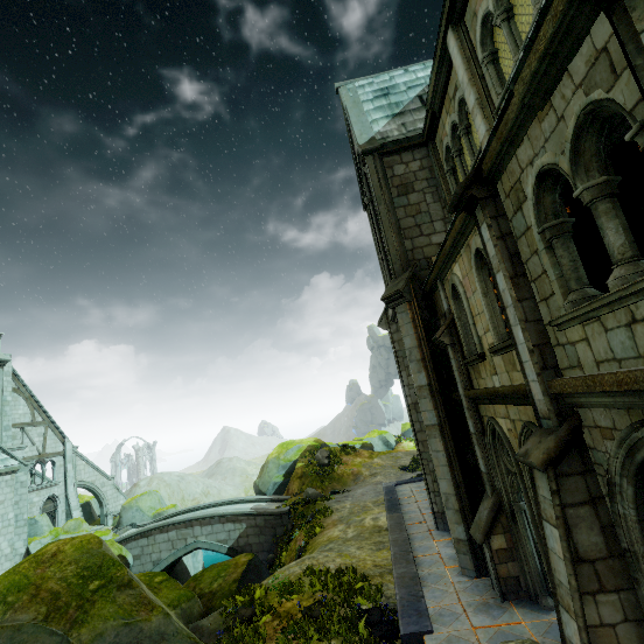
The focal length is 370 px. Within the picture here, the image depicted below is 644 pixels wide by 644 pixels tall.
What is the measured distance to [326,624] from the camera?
30.1ft

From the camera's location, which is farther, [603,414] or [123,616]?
[123,616]

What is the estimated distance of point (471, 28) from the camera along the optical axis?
8768 mm

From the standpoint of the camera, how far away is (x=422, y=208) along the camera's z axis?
1331 centimetres

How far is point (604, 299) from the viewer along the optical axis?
12.9 ft

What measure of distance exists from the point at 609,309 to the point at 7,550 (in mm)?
27460

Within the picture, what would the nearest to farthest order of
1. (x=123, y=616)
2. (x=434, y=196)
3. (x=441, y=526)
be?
(x=123, y=616), (x=434, y=196), (x=441, y=526)

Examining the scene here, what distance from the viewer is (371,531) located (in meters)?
16.1

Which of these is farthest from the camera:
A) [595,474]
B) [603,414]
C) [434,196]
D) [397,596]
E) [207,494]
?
[207,494]

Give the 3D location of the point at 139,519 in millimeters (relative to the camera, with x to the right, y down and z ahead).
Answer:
(-13674, 14826, 27792)

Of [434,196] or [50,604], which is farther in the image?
[434,196]

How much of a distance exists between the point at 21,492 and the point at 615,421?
26948 millimetres

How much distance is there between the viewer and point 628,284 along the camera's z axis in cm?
357

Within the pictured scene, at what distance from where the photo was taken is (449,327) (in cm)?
1041

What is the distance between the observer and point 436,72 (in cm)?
1068

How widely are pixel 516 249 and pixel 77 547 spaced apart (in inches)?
531

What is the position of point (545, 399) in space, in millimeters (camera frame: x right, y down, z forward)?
(3152, 1096, 5291)

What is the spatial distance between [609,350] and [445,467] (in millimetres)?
8042

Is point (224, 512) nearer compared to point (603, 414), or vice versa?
point (603, 414)

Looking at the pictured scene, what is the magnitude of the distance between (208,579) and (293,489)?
13070mm

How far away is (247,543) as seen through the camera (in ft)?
73.5

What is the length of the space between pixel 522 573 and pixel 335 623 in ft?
15.2

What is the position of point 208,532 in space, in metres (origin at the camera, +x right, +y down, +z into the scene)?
(-6.98, 12.95, 22.83)
